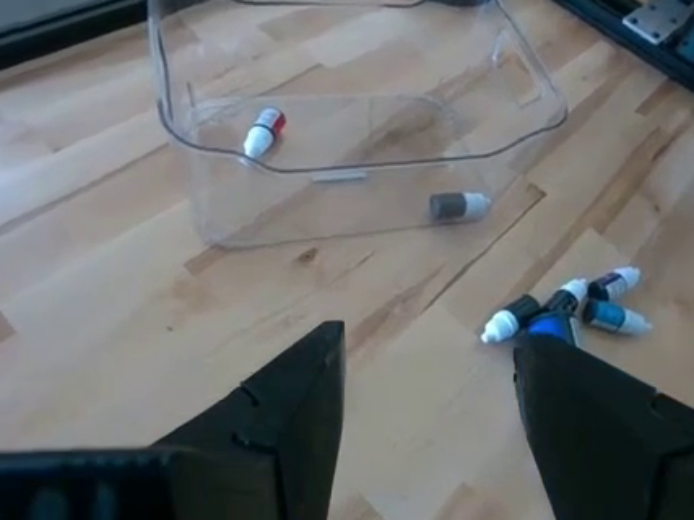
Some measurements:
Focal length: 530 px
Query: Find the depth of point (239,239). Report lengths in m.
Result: 0.371 m.
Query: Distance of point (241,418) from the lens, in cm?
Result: 6.6 cm.
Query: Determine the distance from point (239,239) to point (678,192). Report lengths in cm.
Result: 39.7 cm.
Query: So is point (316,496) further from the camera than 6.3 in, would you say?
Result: Nope.
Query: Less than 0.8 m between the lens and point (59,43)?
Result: Yep.
